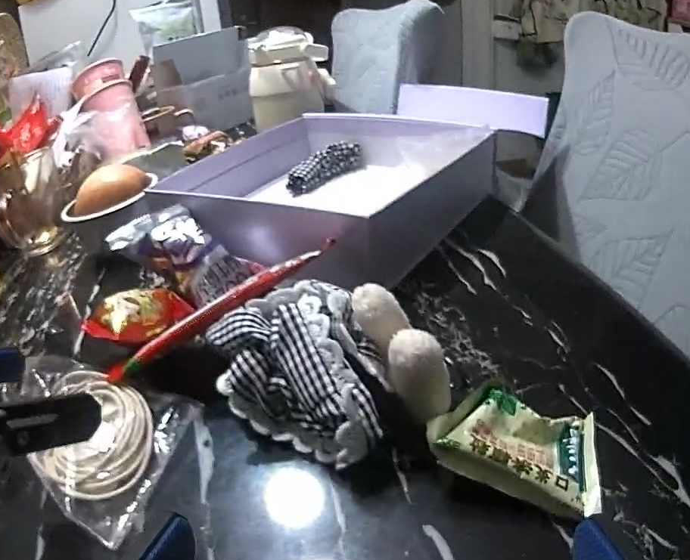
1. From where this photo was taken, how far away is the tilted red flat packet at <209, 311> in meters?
Looks like 0.221 m.
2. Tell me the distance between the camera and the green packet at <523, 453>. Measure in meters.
Its depth is about 0.160 m.
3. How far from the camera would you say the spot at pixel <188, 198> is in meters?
0.333 m, roughly.
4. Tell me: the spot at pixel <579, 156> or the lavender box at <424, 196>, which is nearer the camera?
Closer: the lavender box at <424, 196>
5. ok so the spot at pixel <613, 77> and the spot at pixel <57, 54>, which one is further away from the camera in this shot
The spot at pixel <57, 54>, it's more distant.
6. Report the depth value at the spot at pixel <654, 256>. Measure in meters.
I'd estimate 0.450 m.
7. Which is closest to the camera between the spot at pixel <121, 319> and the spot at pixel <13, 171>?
It looks like the spot at pixel <121, 319> is nearer.
